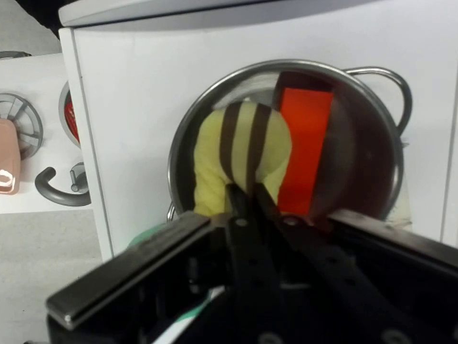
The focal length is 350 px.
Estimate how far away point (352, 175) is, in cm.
20.6
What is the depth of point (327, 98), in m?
0.188
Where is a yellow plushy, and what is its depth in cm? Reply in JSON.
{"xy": [244, 141], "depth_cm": 16.9}
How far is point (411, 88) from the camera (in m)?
0.226
